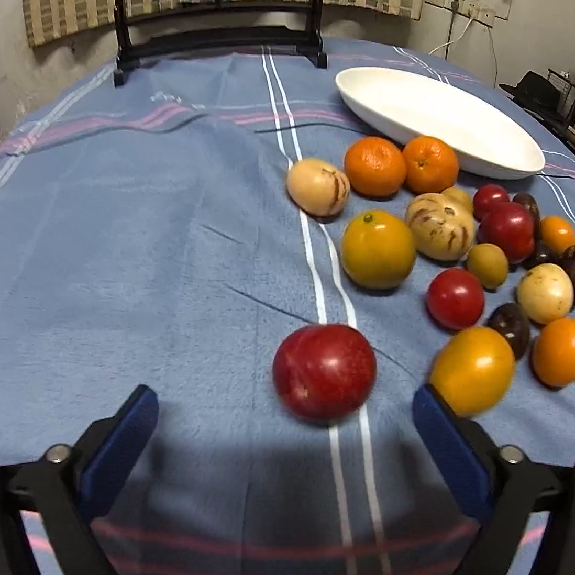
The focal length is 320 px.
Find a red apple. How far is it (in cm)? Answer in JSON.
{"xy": [323, 366], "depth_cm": 10.4}
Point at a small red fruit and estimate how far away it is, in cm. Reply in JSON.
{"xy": [454, 300], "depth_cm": 14.0}
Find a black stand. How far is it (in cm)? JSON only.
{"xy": [306, 40], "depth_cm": 44.2}
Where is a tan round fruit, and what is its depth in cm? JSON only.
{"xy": [442, 227], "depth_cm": 16.1}
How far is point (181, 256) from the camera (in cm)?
16.9
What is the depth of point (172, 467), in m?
0.11
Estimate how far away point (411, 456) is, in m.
0.11
